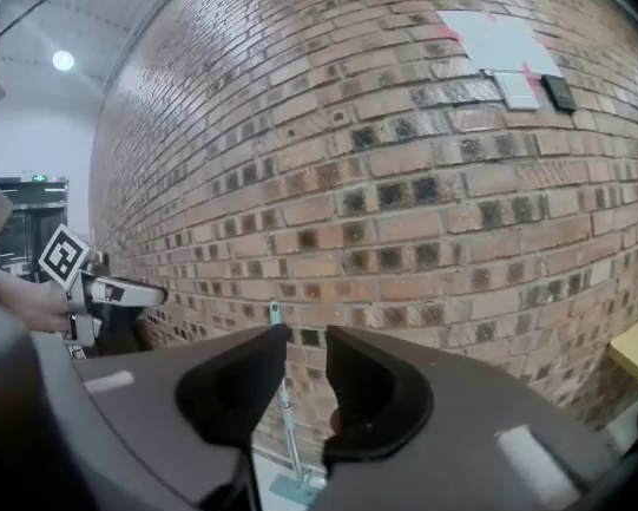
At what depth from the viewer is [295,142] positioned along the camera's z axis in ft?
1.148

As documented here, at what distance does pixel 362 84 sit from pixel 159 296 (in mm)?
546

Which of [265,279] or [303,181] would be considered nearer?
[303,181]

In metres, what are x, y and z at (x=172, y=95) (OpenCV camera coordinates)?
(-0.666, -0.730, 0.472)

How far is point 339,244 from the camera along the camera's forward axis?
36.3 centimetres

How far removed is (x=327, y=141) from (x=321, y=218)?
166 mm

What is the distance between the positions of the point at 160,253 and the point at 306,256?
0.721 meters

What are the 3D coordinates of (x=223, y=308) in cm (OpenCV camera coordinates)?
(-30.6, 17.7, 52.4)

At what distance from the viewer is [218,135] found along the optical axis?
41.7 centimetres

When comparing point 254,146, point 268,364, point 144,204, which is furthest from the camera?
point 144,204

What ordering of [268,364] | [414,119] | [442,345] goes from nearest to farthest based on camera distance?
[268,364] < [414,119] < [442,345]

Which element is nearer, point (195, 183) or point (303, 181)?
point (303, 181)

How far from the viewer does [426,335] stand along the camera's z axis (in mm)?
336

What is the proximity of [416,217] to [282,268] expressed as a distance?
1.010 feet

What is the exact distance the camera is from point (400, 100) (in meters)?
0.264

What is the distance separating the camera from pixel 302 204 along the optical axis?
0.373 metres

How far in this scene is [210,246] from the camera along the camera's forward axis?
1.625ft

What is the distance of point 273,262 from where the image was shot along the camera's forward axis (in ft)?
1.393

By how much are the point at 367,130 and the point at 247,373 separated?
0.397 meters

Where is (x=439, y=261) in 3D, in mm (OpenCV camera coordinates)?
(226, 14, 305)

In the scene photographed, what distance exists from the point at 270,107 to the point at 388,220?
39.3 cm

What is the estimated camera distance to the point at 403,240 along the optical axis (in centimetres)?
32.0

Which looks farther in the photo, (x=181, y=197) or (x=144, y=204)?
(x=144, y=204)
